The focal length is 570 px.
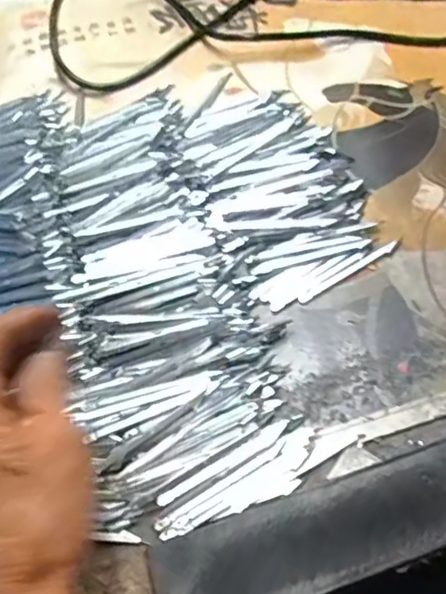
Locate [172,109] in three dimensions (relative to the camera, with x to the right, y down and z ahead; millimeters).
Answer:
(-44, -171, 545)

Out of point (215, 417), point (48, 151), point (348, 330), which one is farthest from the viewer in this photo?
point (48, 151)

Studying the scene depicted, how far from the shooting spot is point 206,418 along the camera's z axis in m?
0.359

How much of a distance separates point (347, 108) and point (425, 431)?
0.311 metres

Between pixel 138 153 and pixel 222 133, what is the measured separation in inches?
3.07

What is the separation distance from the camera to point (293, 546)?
0.317 meters

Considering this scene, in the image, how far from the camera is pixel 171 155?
0.471 m

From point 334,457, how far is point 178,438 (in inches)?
3.94

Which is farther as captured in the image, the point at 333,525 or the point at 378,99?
the point at 378,99

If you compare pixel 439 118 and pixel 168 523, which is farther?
pixel 439 118

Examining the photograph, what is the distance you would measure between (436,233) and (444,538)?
23.3 centimetres

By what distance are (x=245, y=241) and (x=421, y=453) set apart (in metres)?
0.199

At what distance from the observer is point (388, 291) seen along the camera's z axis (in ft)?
1.359

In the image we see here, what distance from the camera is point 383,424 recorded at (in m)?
0.359

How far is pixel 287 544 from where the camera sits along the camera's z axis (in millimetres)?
318

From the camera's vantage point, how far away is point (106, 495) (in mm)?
345

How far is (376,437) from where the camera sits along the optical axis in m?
0.355

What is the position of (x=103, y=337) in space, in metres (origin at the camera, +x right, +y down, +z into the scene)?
(-0.078, 0.028, 0.386)

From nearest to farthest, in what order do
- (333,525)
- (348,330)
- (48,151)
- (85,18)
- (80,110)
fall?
(333,525)
(348,330)
(48,151)
(80,110)
(85,18)

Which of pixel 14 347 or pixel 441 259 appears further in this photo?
pixel 441 259

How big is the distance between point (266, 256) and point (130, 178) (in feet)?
0.402

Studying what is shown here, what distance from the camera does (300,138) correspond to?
469 millimetres

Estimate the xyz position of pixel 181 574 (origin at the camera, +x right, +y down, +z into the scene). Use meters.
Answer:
(-0.024, 0.160, 0.319)
